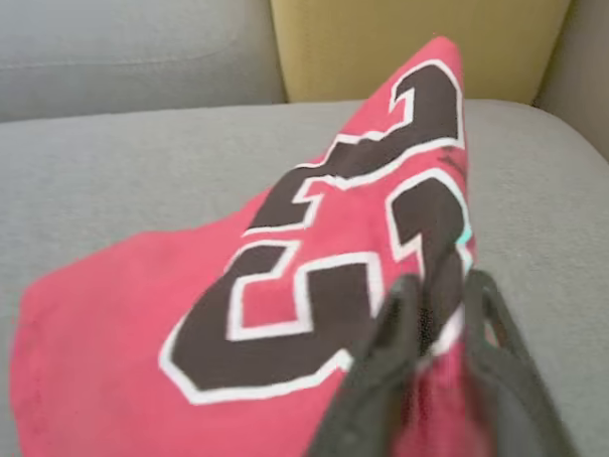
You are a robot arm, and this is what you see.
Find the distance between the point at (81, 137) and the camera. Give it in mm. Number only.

433

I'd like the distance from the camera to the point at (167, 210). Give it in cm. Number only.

36.2

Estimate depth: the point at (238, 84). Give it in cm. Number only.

57.0

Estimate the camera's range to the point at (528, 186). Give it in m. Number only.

0.366

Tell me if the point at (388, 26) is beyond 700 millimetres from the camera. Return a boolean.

False

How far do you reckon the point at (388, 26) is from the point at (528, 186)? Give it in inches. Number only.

8.5

